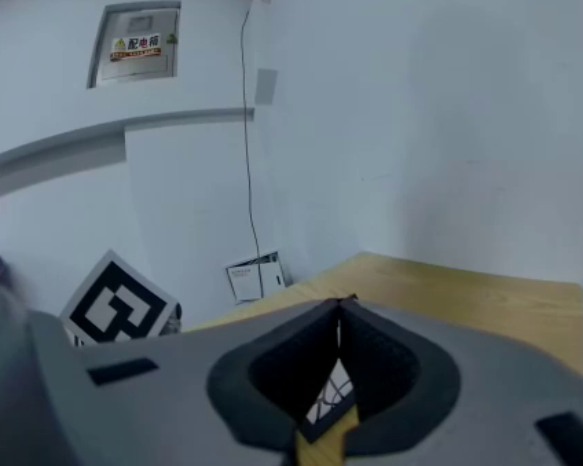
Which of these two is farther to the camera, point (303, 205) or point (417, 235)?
point (303, 205)

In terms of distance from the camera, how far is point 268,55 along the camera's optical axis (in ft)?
2.795

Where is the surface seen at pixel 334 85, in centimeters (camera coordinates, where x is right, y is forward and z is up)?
(12.3, 55.7, 47.4)

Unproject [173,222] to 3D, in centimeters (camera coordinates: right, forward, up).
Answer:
(-56.3, 97.1, 3.9)

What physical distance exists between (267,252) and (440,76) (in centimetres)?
106.9

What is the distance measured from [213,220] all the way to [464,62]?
1.110 m

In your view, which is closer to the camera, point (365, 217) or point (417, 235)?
point (417, 235)

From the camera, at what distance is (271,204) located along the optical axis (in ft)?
3.741

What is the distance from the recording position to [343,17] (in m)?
0.420

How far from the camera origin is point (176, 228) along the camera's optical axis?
3.211ft

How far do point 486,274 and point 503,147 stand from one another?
0.876ft

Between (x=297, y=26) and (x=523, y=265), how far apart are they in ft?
3.625

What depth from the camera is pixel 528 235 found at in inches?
8.95

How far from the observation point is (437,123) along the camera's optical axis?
0.323m

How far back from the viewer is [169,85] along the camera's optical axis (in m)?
0.821

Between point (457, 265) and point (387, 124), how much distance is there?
395 millimetres

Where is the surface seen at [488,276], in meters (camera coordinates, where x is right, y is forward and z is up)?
(0.395, 0.310, -0.110)

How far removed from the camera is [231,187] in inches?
41.37

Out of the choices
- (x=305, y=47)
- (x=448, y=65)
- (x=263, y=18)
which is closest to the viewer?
(x=448, y=65)

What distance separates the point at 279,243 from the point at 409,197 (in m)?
0.833

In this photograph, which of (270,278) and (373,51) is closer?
(373,51)

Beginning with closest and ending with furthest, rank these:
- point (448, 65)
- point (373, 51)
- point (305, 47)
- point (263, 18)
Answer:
point (448, 65) → point (373, 51) → point (305, 47) → point (263, 18)

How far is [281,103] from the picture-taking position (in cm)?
90.5
